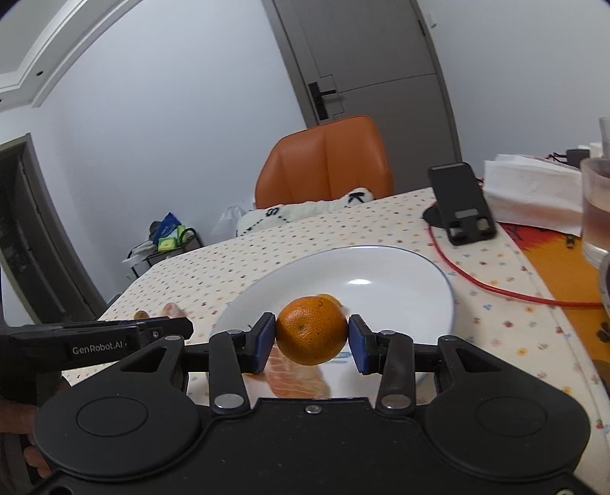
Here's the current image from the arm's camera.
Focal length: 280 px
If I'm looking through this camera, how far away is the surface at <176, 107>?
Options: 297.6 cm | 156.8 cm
156.8 cm
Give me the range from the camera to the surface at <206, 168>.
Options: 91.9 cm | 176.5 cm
176.5 cm
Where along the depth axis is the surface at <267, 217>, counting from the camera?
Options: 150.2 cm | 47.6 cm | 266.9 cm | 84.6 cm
84.6 cm
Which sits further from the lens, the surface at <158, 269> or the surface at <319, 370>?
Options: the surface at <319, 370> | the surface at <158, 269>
the surface at <158, 269>
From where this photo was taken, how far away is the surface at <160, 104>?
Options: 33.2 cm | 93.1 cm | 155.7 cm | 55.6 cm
155.7 cm
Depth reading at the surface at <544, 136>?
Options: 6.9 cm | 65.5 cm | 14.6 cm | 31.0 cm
65.5 cm
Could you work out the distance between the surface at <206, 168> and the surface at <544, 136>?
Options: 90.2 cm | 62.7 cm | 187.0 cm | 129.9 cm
187.0 cm
